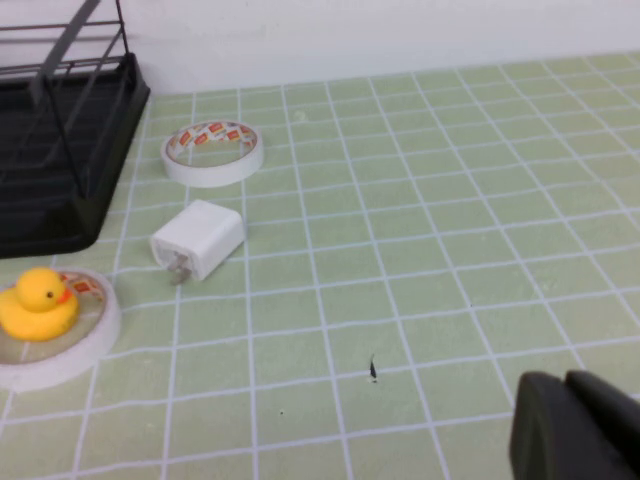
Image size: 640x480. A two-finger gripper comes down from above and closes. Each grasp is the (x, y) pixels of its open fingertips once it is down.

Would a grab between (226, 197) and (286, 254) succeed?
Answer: No

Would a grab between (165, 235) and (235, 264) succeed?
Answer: Yes

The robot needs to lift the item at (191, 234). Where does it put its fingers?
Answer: [[134, 247], [233, 282]]

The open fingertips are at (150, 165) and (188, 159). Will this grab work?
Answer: No

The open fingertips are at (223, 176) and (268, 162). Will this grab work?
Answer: No

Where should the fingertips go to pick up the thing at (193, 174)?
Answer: [[229, 153], [266, 126]]

